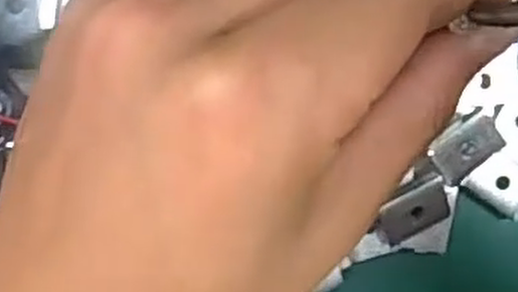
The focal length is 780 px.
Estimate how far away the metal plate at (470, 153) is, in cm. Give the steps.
Endpoints: (435, 171), (494, 121)
True size ≈ 2.9 cm
Size in the image = √((494 - 435)² + (171 - 121)²) = 77 px
Distance = focal length · true size / size in the image = 780 · 2.9 / 77 = 29.4 cm
